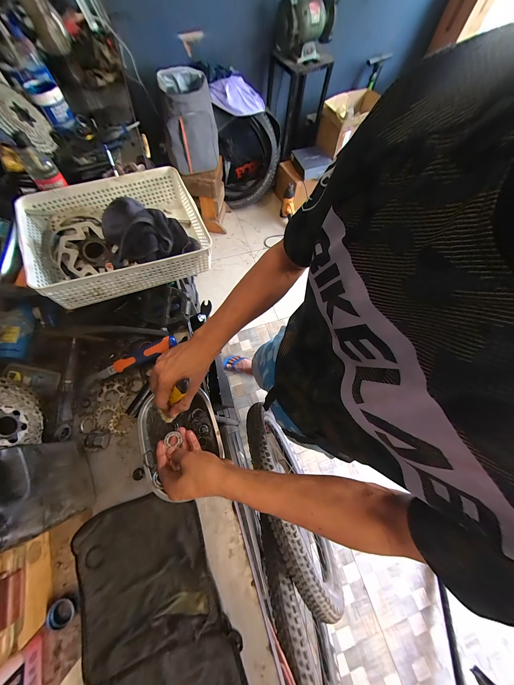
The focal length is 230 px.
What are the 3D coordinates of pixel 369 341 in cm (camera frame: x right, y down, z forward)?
(10.7, -0.1, 21.5)

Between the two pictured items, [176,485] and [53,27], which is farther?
[53,27]

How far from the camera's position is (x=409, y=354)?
0.181 metres

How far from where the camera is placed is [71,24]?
2.996 ft

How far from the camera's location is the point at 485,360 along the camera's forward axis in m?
0.137

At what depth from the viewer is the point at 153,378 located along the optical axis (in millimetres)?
378

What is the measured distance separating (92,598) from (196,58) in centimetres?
234.2

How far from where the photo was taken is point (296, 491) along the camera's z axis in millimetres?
325

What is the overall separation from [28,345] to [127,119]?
2.950ft

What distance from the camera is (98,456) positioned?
0.470 meters

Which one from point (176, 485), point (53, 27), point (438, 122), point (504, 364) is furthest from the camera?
point (53, 27)

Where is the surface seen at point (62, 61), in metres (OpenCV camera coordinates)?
(-0.686, -0.992, 0.800)

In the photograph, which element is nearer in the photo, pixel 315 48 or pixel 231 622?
pixel 231 622

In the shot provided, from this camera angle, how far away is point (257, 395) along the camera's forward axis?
4.386 ft

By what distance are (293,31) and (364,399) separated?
1892 mm

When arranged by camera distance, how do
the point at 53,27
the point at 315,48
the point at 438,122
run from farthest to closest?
1. the point at 315,48
2. the point at 53,27
3. the point at 438,122

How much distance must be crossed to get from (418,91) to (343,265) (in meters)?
0.122

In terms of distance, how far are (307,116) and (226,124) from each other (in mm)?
623

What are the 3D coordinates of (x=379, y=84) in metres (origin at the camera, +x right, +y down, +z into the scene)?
(0.875, -1.842, 1.623)

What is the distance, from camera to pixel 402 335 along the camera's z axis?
18.3 cm

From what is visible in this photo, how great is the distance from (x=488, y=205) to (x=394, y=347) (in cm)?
10.5

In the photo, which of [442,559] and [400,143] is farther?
[442,559]

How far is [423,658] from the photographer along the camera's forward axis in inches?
38.38
